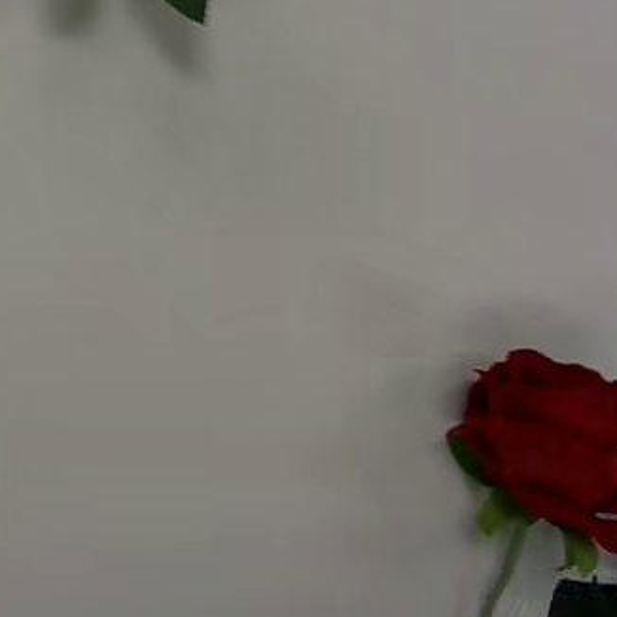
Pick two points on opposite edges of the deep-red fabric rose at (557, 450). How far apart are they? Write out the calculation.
True span ≈ 6.9 cm
Edge pixels: (531, 514), (592, 369)
Span in the image = sqrt((592 - 531)^2 + (514 - 369)^2) = 157 px
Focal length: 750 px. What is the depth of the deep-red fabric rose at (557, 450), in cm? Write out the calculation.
Distance from the camera = focal length * true span / span in the image = 750 * 6.9 / 157 = 33.0 cm
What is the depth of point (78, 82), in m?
0.334
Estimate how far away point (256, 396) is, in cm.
33.2
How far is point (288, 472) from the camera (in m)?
0.331
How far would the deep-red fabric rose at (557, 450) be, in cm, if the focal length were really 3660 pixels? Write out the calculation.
Distance from the camera = focal length * true span / span in the image = 3660 * 6.9 / 157 = 160.9 cm
